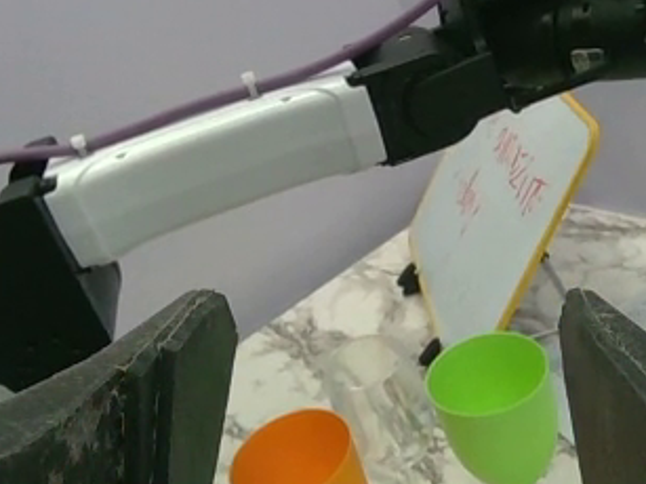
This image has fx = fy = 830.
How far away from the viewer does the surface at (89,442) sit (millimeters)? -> I'd say 91 millimeters.
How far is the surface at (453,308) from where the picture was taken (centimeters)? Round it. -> Its depth is about 81 centimeters.
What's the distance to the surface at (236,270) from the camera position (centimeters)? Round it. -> Depth: 102 centimeters.
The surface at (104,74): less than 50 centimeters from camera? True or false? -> False
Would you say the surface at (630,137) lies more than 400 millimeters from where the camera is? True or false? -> True
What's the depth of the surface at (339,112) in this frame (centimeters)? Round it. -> It's 45 centimeters away.
